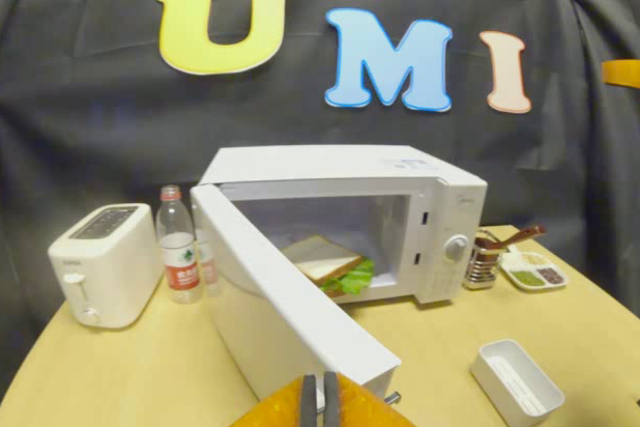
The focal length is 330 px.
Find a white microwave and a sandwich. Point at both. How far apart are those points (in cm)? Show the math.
White microwave: at (407, 205), depth ≈ 52.7 cm
Sandwich: at (339, 271), depth ≈ 60.6 cm
Offset in the image plane ≈ 17.0 cm
Depth offset = 60.6 - 52.7 = 7.9 cm
Total distance = √(offset in the image plane² + depth offset²) = √(17.0² + 7.9²) = 18.7 cm
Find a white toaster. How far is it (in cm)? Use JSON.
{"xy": [104, 252], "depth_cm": 42.5}
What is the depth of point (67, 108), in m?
0.583
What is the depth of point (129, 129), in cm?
65.8
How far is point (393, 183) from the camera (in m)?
0.486
